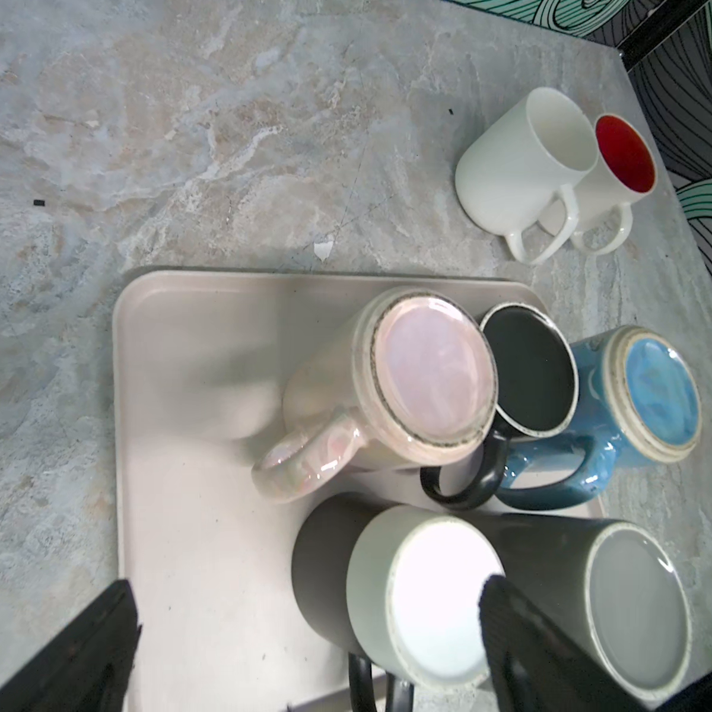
does the gripper need to shift left to line up with the black handle at pixel 483,488
(Y/N)
N
Tell me whether the jaws would still fall short of the black handle at pixel 483,488 once pushed 16 centimetres along their axis. (Y/N)
N
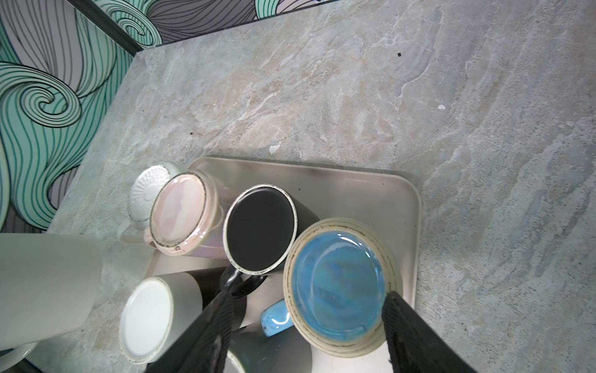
does the gripper need to shift left to line up with the blue mug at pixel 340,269
(Y/N)
N
Tell me whether the jaws would still fall short of the beige tray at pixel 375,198 once pushed 40 centimetres along their axis. (Y/N)
N
